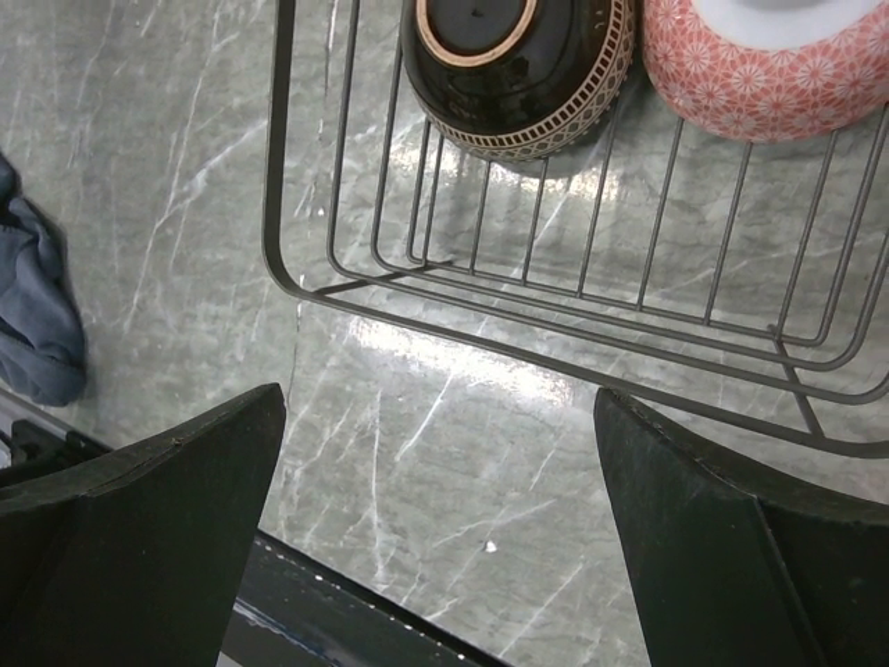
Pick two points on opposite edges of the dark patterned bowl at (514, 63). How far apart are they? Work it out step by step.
Real span ≈ 9.7 cm
Opposite edges: (409, 79), (622, 79)
Span in the image = 622 − 409 = 213 px
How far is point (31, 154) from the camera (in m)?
0.518
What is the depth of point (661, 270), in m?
0.278
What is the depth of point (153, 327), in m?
0.465
